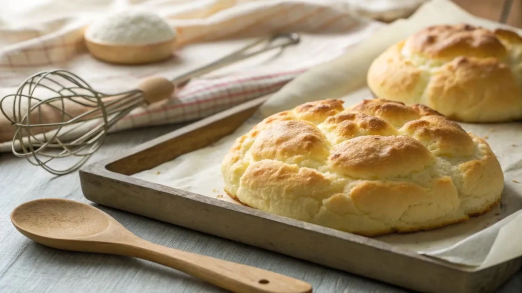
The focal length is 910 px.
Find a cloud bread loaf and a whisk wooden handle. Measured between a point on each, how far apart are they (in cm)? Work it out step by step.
Cloud bread loaf: pixel (363, 168), depth: about 66.5 cm
Whisk wooden handle: pixel (156, 89), depth: about 87.3 cm
Difference in the image plane: about 19.0 cm
Depth difference = 87.3 - 66.5 = 20.8 cm
Straight-line distance = sqrt(difference in the image plane^2 + depth difference^2) = sqrt(19.0^2 + 20.8^2) = 28.2 cm
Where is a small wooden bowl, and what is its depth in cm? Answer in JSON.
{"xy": [131, 51], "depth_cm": 99.8}
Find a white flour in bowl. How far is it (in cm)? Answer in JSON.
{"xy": [130, 29], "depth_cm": 99.9}
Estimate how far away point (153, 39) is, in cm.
100.7
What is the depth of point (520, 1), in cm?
122.9
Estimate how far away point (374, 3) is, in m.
1.201
